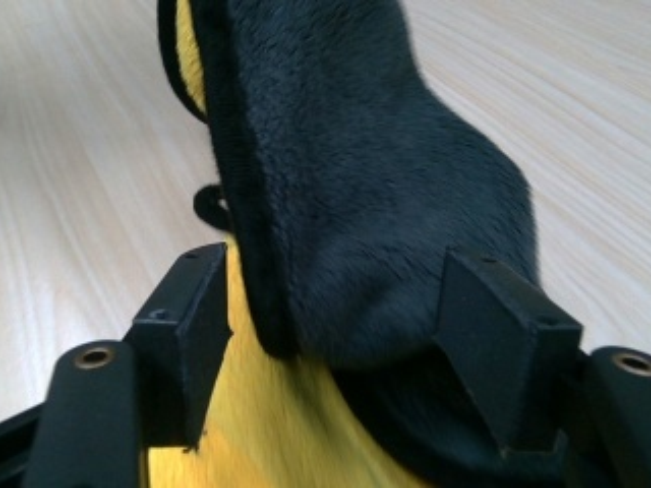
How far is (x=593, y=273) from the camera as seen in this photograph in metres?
0.200

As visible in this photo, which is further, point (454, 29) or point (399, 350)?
point (454, 29)

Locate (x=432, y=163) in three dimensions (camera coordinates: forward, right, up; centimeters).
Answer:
(16.8, 3.9, 3.0)

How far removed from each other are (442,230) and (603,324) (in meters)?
0.088

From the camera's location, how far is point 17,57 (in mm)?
302

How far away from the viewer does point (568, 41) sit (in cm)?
31.8

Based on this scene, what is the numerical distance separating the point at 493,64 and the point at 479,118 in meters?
0.062

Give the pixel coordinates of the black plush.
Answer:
[348, 153]

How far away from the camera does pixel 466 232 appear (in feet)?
0.503

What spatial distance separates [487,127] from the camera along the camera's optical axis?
10.22 inches

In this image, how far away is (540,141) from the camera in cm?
25.3

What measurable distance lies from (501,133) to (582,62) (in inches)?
3.98

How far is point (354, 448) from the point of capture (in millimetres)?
138

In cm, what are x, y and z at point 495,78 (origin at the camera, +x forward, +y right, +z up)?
(29.0, 10.7, 10.6)

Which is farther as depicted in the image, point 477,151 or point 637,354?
point 477,151

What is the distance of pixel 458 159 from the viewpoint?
17.1 cm

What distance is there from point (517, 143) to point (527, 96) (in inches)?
1.82

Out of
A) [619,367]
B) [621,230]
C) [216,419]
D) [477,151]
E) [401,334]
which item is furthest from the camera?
[621,230]
